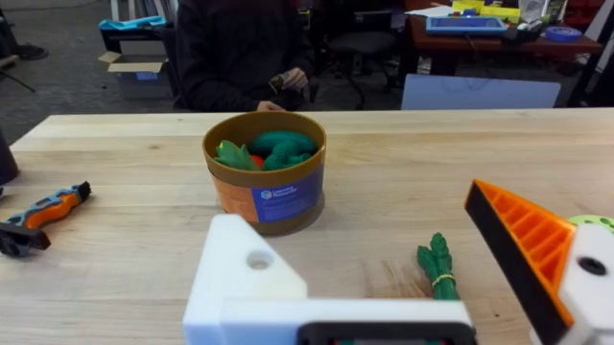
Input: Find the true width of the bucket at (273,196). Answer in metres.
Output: 0.119 m.
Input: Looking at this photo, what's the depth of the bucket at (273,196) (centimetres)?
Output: 36.0 cm.
